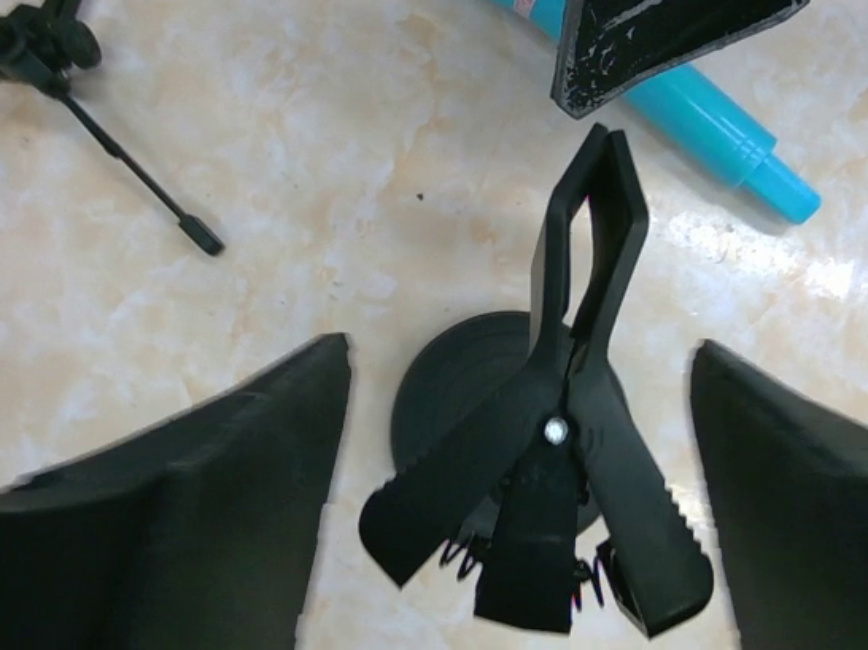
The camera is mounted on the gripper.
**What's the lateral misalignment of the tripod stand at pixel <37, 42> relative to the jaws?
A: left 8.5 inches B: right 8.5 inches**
A

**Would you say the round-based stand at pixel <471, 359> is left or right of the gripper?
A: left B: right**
A

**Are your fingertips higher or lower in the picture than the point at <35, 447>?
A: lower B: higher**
B

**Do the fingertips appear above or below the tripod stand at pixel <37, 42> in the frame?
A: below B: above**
A

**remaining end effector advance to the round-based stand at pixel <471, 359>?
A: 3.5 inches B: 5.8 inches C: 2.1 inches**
A

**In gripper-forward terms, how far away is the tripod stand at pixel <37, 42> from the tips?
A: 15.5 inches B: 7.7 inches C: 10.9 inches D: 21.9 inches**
B

